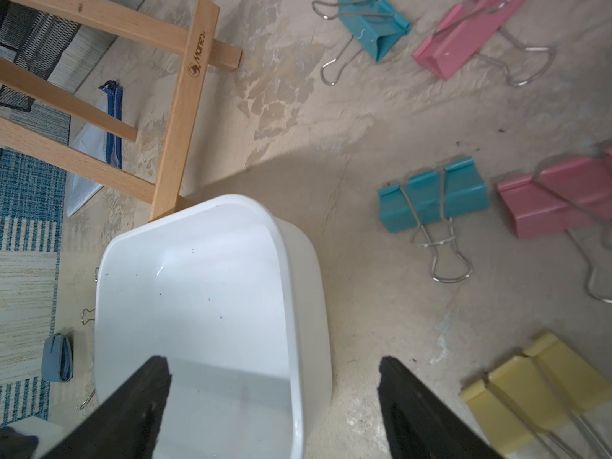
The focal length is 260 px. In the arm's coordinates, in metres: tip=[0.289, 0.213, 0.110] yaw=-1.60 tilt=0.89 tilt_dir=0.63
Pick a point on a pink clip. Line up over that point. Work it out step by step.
Pink clip: pixel (535, 204)
Where the gripper would land: (362, 334)
Offset right in the picture ≈ 0.089 m
Offset up in the picture ≈ 0.064 m
Picture right, in the arm's axes = (cos(yaw), sin(yaw)) = (cos(-1.60), sin(-1.60)) = (-0.029, -1.000)
Picture up, in the arm's axes = (-sin(yaw), cos(yaw)) = (1.000, -0.029)
Move = offset right * picture right + offset up * picture up = 0.089 * (-0.029, -1.000) + 0.064 * (1.000, -0.029) = (0.061, -0.091) m
Goal = tip + move = (0.289, 0.213) + (0.061, -0.091) = (0.350, 0.122) m
Distance to move = sqrt(0.061^2 + (-0.091)^2) = 0.110 m
Lined up before moving (within 0.02 m)? 0.110 >= 0.02, so no
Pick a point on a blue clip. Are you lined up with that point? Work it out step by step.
Blue clip: pixel (466, 196)
Where the gripper would land: (362, 334)
Offset right in the picture ≈ 0.065 m
Offset up in the picture ≈ 0.072 m
Picture right, in the arm's axes = (cos(yaw), sin(yaw)) = (cos(-1.60), sin(-1.60)) = (-0.029, -1.000)
Picture up, in the arm's axes = (-sin(yaw), cos(yaw)) = (1.000, -0.029)
Move = offset right * picture right + offset up * picture up = 0.065 * (-0.029, -1.000) + 0.072 * (1.000, -0.029) = (0.070, -0.067) m
Goal = tip + move = (0.289, 0.213) + (0.070, -0.067) = (0.359, 0.146) m
Distance to move = sqrt(0.070^2 + (-0.067)^2) = 0.097 m
Lined up (within 0.02 m)? 0.097 >= 0.02, so no
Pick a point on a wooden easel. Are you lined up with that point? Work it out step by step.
Wooden easel: pixel (194, 43)
Where the gripper would land: (362, 334)
Offset right in the picture ≈ -0.107 m
Offset up in the picture ≈ 0.220 m
Picture right, in the arm's axes = (cos(yaw), sin(yaw)) = (cos(-1.60), sin(-1.60)) = (-0.029, -1.000)
Picture up, in the arm's axes = (-sin(yaw), cos(yaw)) = (1.000, -0.029)
Move = offset right * picture right + offset up * picture up = -0.107 * (-0.029, -1.000) + 0.220 * (1.000, -0.029) = (0.223, 0.101) m
Goal = tip + move = (0.289, 0.213) + (0.223, 0.101) = (0.512, 0.314) m
Distance to move = sqrt(0.223^2 + 0.101^2) = 0.245 m
Lined up (within 0.02 m)? 0.245 >= 0.02, so no
